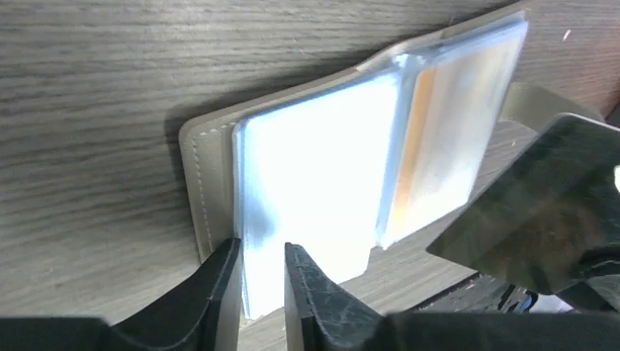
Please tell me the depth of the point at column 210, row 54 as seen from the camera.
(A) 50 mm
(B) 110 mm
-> (B)
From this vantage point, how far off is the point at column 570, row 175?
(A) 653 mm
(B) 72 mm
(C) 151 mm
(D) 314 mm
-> (C)
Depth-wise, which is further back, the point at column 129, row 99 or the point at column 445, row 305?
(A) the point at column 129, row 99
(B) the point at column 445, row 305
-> (B)
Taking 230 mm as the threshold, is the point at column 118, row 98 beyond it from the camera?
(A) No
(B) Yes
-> (A)
